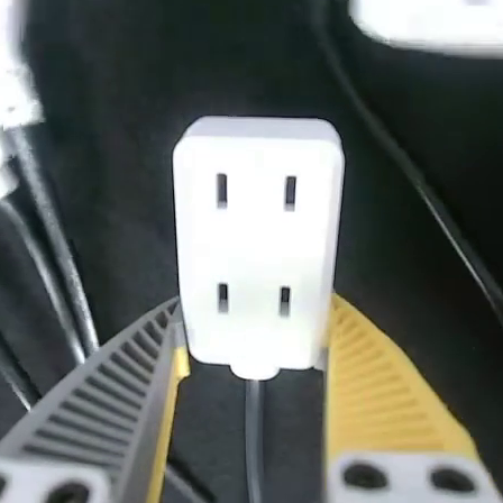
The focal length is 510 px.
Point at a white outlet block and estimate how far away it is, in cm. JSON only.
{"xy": [257, 180], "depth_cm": 10.0}
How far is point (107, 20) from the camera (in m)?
0.119
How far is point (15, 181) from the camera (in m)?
0.126
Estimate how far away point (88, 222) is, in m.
0.140
